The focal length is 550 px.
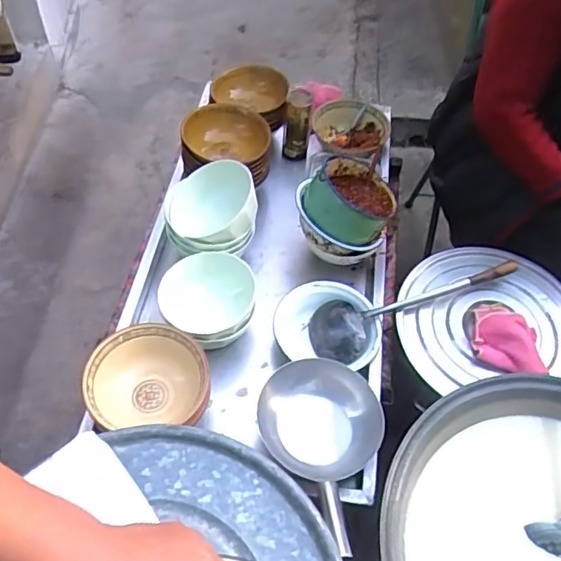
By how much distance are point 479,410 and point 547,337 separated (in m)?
0.245

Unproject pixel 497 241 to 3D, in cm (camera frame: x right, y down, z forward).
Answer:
(43.7, -7.8, 110.5)

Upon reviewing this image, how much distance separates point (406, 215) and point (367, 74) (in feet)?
1.759

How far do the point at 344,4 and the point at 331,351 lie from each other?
5.107 feet

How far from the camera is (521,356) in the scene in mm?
955

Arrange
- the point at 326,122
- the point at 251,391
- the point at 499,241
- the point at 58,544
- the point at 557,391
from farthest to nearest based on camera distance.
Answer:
the point at 326,122 → the point at 499,241 → the point at 251,391 → the point at 557,391 → the point at 58,544

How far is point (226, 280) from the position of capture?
40.79 inches

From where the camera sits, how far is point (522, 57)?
0.929 meters

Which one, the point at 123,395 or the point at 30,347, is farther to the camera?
the point at 30,347

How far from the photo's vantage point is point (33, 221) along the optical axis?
1636mm

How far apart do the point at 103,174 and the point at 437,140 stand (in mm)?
1053

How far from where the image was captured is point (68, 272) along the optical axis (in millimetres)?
1530

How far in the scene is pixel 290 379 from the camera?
89.2cm

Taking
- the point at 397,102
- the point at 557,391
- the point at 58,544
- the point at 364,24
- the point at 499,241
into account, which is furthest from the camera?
the point at 364,24

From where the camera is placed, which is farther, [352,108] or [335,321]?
[352,108]

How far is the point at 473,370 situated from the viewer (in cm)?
100.1

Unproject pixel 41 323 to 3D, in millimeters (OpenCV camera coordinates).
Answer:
(-623, 113, 1428)

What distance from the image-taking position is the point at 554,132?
3.178 ft

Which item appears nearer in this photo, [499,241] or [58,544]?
[58,544]

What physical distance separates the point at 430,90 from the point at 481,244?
970mm

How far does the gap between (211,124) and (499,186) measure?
1.985ft

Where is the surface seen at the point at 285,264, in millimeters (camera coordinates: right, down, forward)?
(10, -33, 1144)

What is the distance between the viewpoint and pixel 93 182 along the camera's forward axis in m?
1.728
